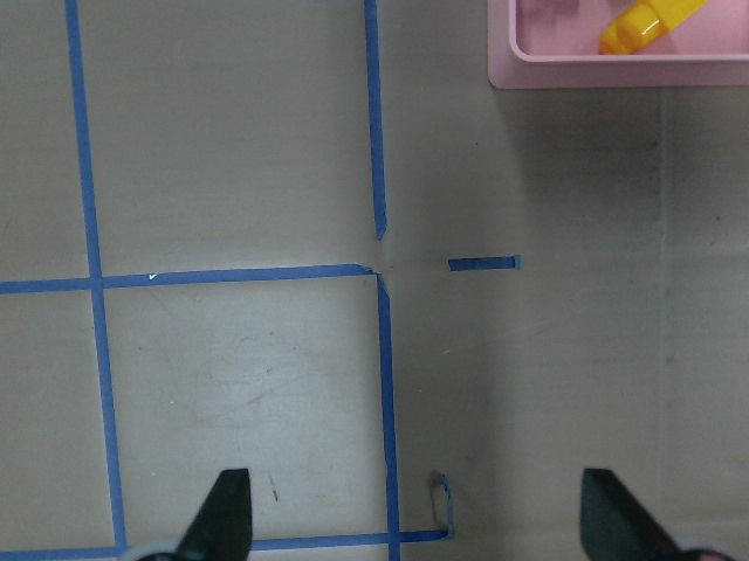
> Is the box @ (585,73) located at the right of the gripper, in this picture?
yep
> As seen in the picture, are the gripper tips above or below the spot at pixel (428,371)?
In the picture, the gripper tips are below the spot at pixel (428,371).
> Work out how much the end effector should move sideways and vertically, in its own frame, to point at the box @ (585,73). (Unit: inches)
The gripper should go 5.5 inches right and 7.2 inches up.
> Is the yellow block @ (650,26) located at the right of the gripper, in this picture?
yep
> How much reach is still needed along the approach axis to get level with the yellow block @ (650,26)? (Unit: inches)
About 10.3 inches along the axis.
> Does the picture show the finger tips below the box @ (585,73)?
Yep.
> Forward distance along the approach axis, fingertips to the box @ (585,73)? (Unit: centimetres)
26.2 centimetres along the approach axis.
